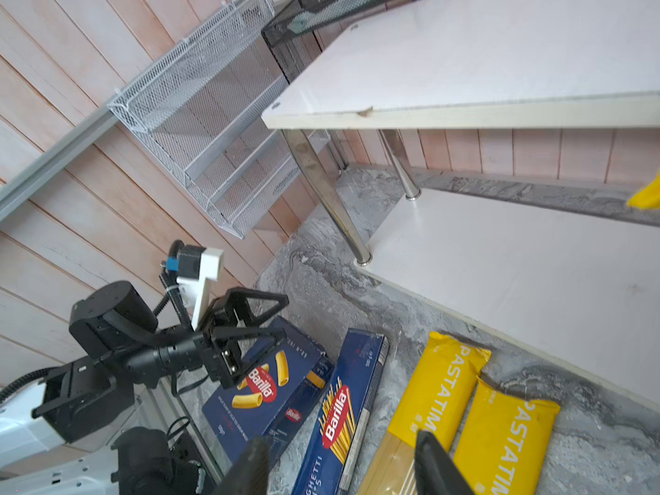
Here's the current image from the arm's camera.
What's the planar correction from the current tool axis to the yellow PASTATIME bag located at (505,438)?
Right 7.7 inches, down 9.1 inches
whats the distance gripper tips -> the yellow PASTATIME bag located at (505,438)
About 13.7 inches
